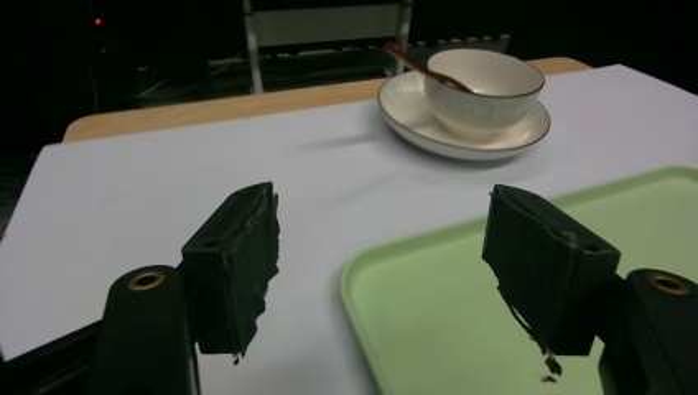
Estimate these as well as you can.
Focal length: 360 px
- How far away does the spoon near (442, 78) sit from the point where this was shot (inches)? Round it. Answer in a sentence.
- The distance between the lens and the spoon near (442, 78) is 13 in.
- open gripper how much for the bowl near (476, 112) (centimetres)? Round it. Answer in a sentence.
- The bowl near (476, 112) measures 10 cm across.
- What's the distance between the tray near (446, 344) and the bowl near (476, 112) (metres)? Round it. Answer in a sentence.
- The distance of the tray near (446, 344) from the bowl near (476, 112) is about 0.21 m.
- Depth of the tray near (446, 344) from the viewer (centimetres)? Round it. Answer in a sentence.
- From the lens, the tray near (446, 344) is about 21 cm away.
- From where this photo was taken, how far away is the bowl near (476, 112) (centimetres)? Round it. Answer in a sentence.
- The bowl near (476, 112) sits 33 cm from the camera.
